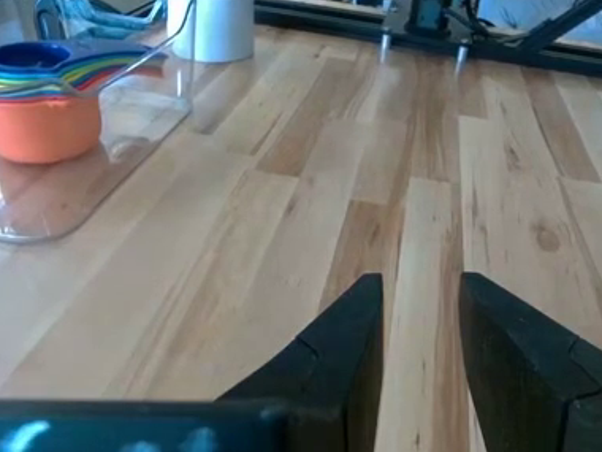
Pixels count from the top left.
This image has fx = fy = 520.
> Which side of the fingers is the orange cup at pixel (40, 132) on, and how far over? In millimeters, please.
254mm to the left
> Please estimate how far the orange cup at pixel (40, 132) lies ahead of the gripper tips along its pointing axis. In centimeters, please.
26.3cm
